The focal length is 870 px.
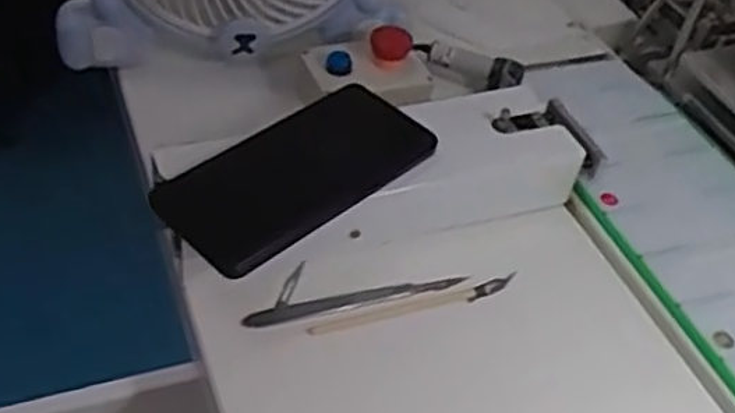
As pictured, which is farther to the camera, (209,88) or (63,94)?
(63,94)

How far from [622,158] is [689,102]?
0.110 meters

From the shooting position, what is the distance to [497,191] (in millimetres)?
547

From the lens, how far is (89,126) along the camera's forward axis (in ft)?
4.835

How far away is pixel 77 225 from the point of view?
153.5 cm

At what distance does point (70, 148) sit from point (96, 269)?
23.6 cm

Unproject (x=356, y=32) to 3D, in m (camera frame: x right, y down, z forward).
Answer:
(-0.008, -0.127, 0.637)

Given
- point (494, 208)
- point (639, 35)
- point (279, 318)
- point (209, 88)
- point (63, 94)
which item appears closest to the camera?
point (279, 318)

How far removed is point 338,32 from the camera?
0.637 meters

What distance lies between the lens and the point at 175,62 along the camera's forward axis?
621mm

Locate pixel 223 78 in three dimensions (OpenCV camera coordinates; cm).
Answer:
(-10.7, -9.5, 64.2)

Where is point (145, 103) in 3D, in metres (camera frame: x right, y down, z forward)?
(-0.168, -0.078, 0.651)

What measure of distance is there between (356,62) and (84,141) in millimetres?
1000

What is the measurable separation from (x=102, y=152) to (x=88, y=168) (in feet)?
0.134

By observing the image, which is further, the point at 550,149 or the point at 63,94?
the point at 63,94

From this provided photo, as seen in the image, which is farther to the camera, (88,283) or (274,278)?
(88,283)

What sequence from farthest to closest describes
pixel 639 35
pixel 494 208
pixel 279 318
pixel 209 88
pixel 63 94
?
pixel 63 94, pixel 639 35, pixel 209 88, pixel 494 208, pixel 279 318

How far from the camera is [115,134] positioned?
4.814 ft

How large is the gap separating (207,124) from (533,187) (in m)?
0.259

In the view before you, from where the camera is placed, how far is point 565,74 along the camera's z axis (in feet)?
2.234

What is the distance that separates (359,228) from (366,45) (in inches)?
6.81

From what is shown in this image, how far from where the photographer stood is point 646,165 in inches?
24.13

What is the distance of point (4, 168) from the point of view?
58.96 inches
